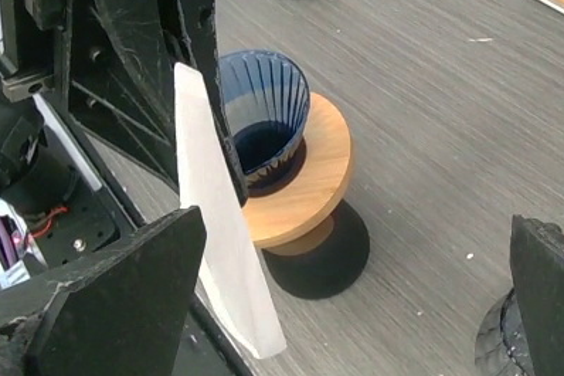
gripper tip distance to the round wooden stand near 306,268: 27.9 centimetres.
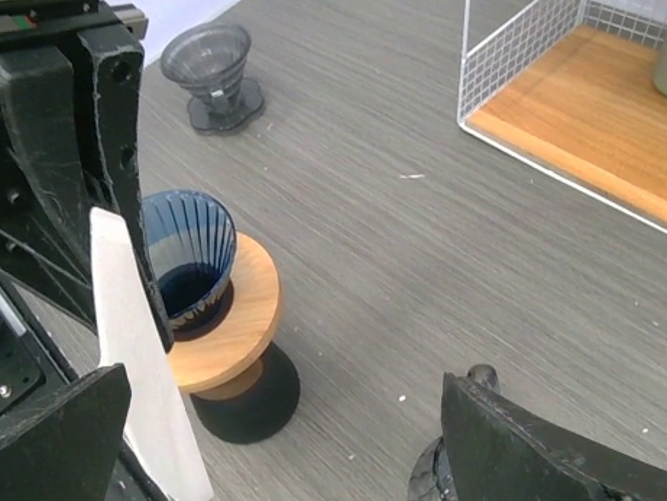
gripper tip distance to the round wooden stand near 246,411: 28.1 centimetres.
